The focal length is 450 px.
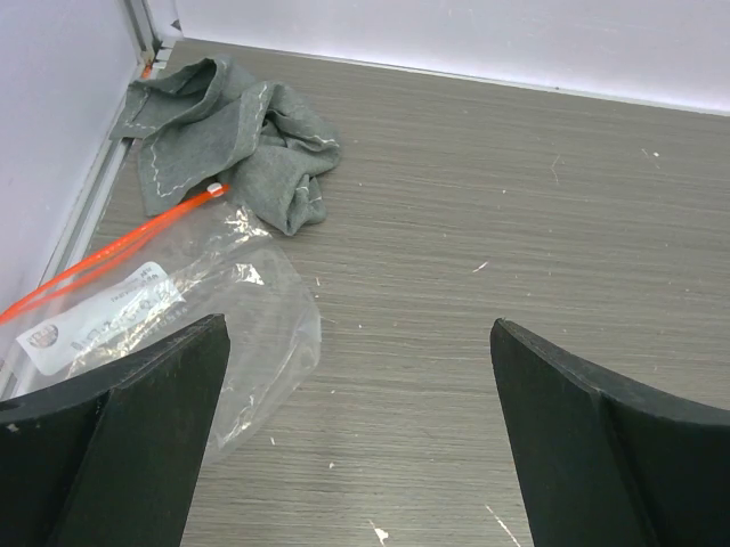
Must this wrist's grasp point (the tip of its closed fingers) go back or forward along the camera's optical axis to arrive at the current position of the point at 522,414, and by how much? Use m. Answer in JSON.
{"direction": "back", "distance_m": 0.031}

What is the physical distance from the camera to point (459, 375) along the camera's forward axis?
0.448 m

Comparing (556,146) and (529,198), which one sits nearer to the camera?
(529,198)

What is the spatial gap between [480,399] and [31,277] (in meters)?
0.471

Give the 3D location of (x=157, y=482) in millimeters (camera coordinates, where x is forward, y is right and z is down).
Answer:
(97, -46, 46)

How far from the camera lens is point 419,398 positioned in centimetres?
43.2

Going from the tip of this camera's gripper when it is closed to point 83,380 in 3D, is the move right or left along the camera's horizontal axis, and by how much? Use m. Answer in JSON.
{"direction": "left", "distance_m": 0.057}

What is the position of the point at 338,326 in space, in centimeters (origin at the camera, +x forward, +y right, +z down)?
(45.9, -2.8, 5.2)

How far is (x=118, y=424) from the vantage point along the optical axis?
0.268ft

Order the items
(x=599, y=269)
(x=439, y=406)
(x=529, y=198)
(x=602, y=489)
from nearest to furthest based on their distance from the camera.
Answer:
1. (x=602, y=489)
2. (x=439, y=406)
3. (x=599, y=269)
4. (x=529, y=198)

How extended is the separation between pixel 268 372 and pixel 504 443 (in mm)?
235

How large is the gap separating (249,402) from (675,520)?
1.276ft

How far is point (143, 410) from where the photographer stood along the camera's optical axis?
0.091 m

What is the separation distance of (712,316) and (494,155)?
12.74 inches

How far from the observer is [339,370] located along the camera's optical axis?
43.7cm

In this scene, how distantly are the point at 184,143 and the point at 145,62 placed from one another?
225 mm

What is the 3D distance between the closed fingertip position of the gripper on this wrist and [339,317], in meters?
0.316

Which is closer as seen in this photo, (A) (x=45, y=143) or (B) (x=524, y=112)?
(A) (x=45, y=143)

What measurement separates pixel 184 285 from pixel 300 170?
17.4 cm

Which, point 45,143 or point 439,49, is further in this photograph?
point 439,49

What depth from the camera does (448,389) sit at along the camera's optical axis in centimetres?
44.0

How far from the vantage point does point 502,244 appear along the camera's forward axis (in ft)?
1.742

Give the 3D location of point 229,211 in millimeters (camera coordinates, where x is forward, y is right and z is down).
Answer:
(505, -153, -72)

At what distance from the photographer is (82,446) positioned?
72 mm

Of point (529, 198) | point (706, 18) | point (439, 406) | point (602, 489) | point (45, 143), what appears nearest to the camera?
point (602, 489)

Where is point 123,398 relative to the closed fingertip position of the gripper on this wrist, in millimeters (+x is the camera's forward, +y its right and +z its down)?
(-65, -44, 7)

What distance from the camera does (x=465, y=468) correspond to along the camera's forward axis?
0.407 m
